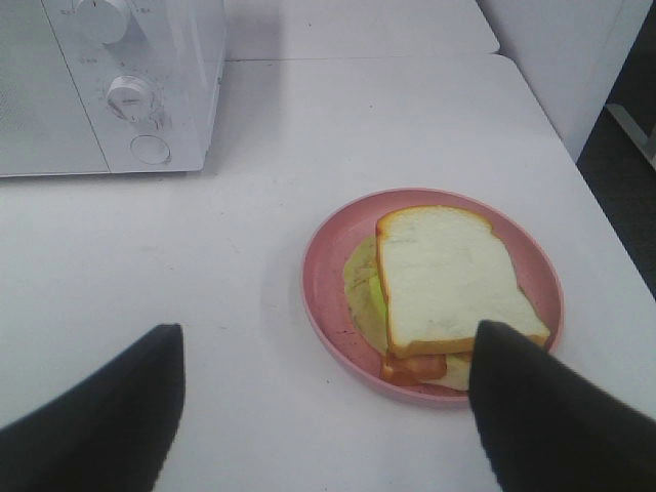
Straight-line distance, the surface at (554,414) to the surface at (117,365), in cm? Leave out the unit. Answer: 7.7
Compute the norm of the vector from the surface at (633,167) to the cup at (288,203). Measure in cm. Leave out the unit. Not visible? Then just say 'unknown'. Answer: unknown
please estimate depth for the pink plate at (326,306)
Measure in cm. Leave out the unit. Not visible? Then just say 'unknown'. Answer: 42.7
